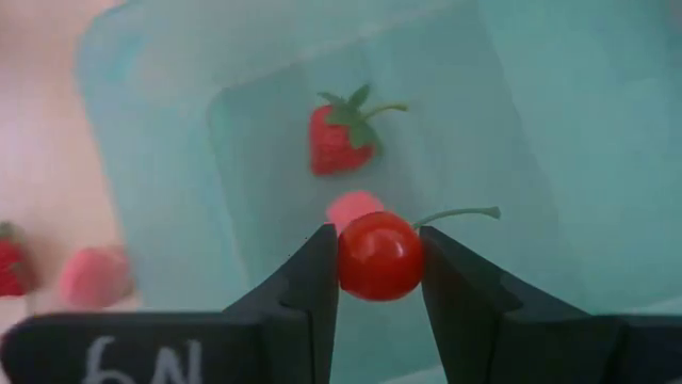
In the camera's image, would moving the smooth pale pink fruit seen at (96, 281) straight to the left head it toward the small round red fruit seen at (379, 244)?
No.
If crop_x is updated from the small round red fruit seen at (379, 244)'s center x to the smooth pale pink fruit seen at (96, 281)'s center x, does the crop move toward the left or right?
Left.
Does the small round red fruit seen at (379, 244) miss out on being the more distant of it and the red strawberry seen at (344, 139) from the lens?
Yes.
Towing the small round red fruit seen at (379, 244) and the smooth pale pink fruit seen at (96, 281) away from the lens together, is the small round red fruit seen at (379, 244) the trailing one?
Yes.
